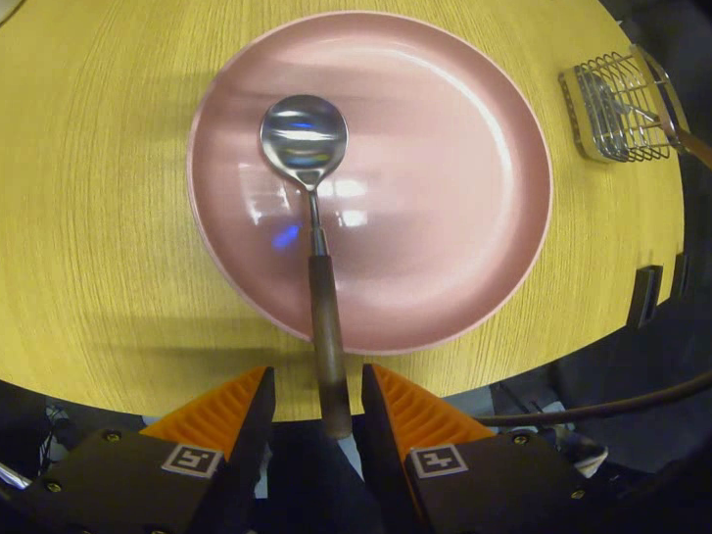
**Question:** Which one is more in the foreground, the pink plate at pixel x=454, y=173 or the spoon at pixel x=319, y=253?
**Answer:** the spoon

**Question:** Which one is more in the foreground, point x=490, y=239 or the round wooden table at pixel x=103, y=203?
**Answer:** the round wooden table at pixel x=103, y=203

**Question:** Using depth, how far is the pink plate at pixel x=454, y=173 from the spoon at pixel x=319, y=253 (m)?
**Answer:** It's about 0.096 m.

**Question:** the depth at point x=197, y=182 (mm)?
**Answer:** Its depth is about 121 mm.

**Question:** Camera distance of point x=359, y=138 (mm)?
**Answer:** The depth is 153 mm.

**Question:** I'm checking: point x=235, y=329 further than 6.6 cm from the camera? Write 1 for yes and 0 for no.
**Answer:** 1

